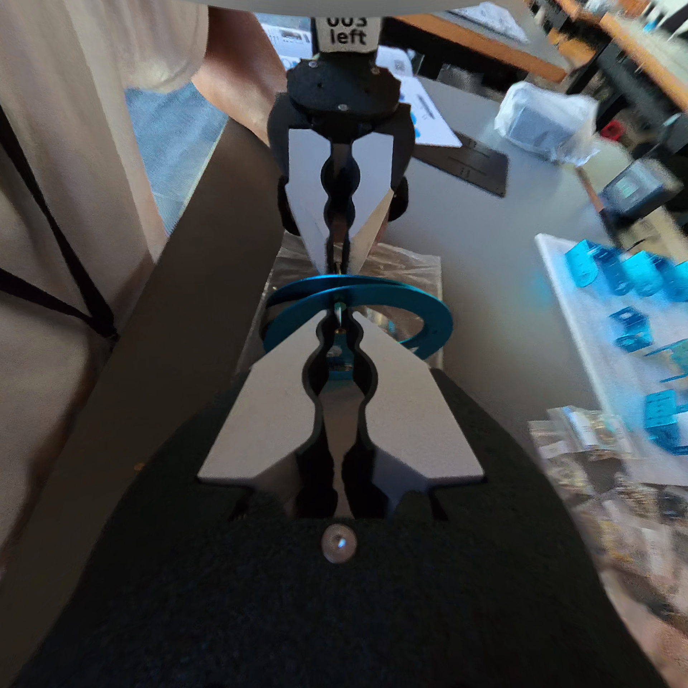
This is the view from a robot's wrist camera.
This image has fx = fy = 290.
Q: Q: distance between the spot at pixel (684,134) and the spot at pixel (380,425)? Measure in cm.
A: 184.5
Q: How much farther away does the spot at pixel (109,436) sit than the spot at pixel (256,377)? Measure in cm.
A: 9.5
Q: I need to know: is the spot at pixel (380,425) nearer the camera than the spot at pixel (684,134) is? Yes or no?
A: Yes
Q: Under 10cm from the camera, the spot at pixel (96,358)? Yes or no?
A: No
Q: closest to cam between the spot at pixel (299,65) and the spot at pixel (682,388)?
A: spot at pixel (299,65)
Q: Calculate the distance from the spot at pixel (96,358) to the spot at pixel (256,377). Measure in cm.
A: 19.4
